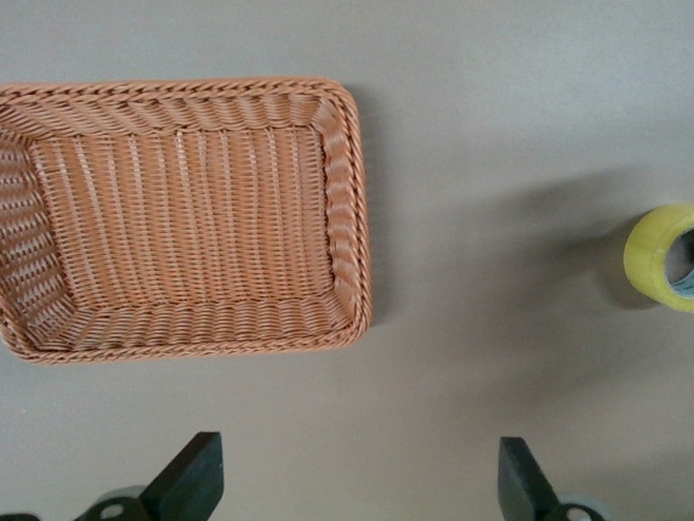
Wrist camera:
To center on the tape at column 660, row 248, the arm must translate right.
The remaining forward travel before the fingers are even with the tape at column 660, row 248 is 32.0 cm.
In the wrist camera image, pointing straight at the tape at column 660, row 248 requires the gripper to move up.
